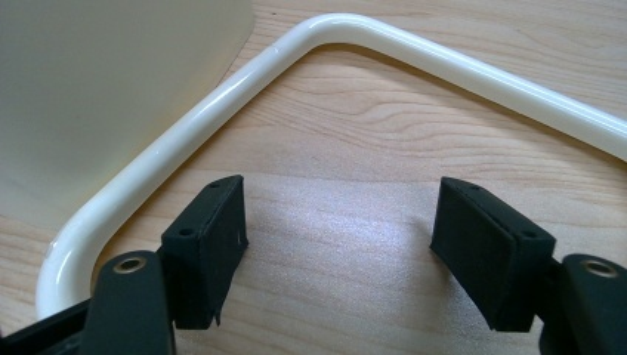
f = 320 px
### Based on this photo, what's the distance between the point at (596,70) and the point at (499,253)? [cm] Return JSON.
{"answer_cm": 14.0}

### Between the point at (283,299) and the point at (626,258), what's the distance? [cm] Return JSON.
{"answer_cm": 11.1}

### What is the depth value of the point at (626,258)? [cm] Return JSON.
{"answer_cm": 10.3}

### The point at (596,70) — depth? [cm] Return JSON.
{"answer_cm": 14.8}

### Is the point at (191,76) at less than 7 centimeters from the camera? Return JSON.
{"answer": false}

